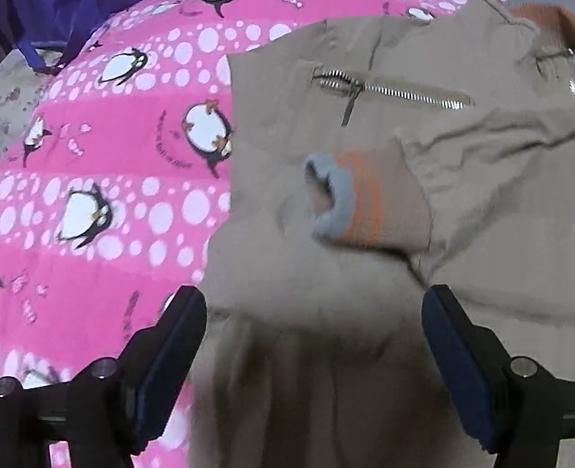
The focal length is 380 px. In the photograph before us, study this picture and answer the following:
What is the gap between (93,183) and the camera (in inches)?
10.04

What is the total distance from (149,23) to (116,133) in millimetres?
137

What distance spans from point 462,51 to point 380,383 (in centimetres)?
21.9

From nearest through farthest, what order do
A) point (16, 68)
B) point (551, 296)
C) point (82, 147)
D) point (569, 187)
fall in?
point (551, 296) < point (569, 187) < point (82, 147) < point (16, 68)

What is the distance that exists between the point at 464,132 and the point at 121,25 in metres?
0.41

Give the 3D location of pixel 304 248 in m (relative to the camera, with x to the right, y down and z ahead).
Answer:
(0.008, 0.007, 0.192)

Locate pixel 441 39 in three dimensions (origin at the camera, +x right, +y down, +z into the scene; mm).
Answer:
(109, -137, 230)

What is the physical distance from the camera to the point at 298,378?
174 millimetres

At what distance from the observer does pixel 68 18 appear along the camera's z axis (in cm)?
38.8

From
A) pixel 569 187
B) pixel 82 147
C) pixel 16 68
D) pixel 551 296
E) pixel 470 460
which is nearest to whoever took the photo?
pixel 470 460

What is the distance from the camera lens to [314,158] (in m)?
0.20

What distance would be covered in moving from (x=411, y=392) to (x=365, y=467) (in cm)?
4.2

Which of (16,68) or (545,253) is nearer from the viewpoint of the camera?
(545,253)

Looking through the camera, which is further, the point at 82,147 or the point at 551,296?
the point at 82,147

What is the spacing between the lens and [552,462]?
45 mm

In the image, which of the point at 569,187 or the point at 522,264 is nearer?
the point at 522,264

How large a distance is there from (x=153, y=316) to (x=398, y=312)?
0.455ft

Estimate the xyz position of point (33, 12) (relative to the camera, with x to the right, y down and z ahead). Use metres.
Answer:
(-0.359, -0.288, 0.369)

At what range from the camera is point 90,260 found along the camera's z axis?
0.748 feet

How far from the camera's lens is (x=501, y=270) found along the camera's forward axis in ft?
0.54

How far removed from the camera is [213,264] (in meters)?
0.19

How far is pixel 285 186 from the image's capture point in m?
0.21

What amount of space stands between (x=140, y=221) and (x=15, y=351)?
13.3cm
